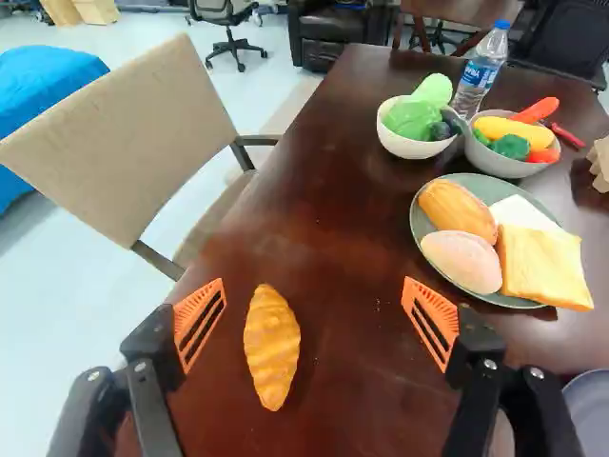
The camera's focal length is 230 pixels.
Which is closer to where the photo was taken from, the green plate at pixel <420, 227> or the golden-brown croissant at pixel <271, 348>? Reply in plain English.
It looks like the golden-brown croissant is nearer.
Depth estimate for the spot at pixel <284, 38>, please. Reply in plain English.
Approximately 106.9 inches.
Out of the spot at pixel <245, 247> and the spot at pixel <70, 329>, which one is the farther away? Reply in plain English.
The spot at pixel <70, 329> is further away.
